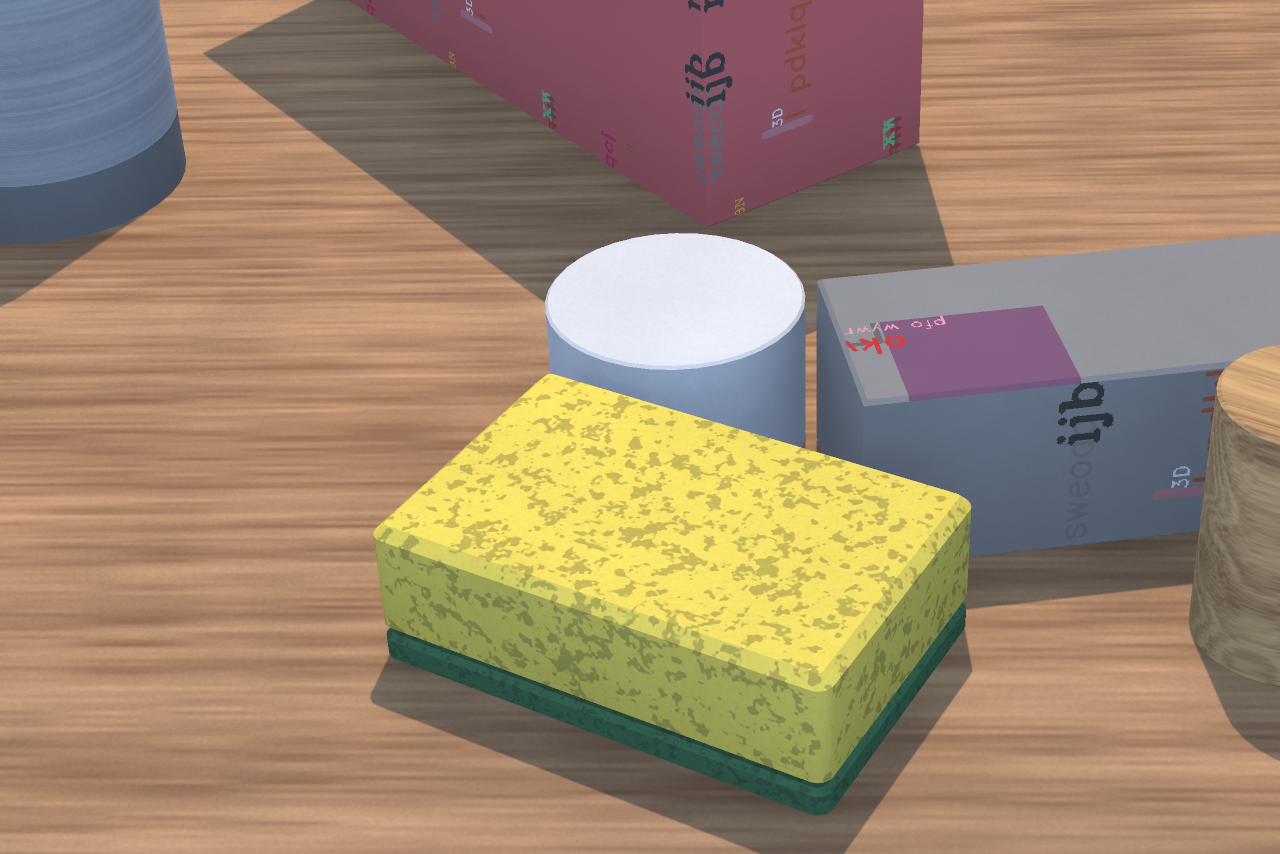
(1) how far between the cylinder located at (686, 329) and the sponge located at (679, 587)
Solution: 7.3 centimetres
(2) At what distance from the camera does the sponge located at (679, 587) appear?
Solution: 37.1 centimetres
(3) does the camera sit more than 69 centimetres from the cylinder located at (686, 329)
Solution: no
(4) Please report the distance between the lens and the point at (359, 851).
Solution: 36.5 centimetres
(5) Of the point at (776, 722) and the point at (1218, 325), which sits deeper in the scene?
Solution: the point at (1218, 325)
(6) Is the point at (905, 74) or is the point at (769, 560) the farther one from the camera?
Solution: the point at (905, 74)
(7) What is the Euclidean distance between the point at (203, 11) and the point at (1202, 38)?
Solution: 27.0 centimetres
(8) what is distance of the point at (1202, 38) to the camera
Solution: 59.7 centimetres
